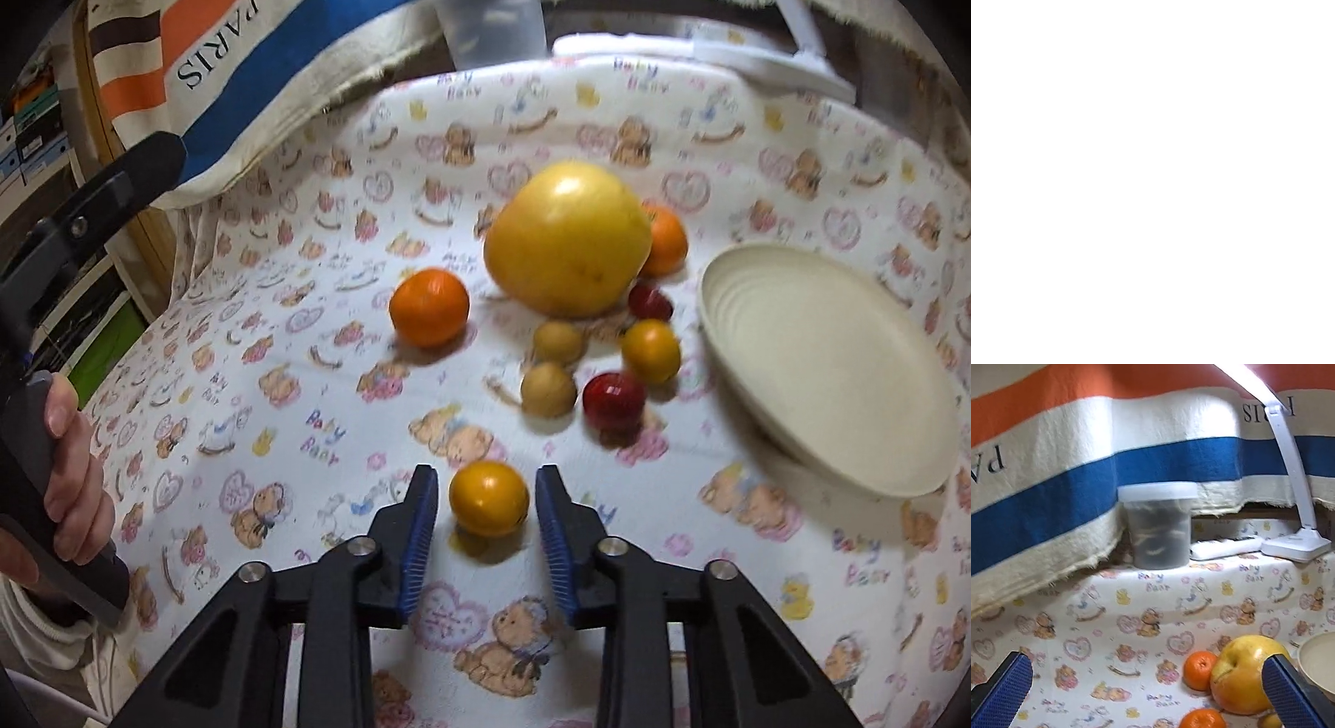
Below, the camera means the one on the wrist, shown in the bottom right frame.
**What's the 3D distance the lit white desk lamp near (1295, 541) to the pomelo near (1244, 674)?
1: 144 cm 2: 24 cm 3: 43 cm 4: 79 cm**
2

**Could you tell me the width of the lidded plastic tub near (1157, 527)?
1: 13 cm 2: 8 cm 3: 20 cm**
2

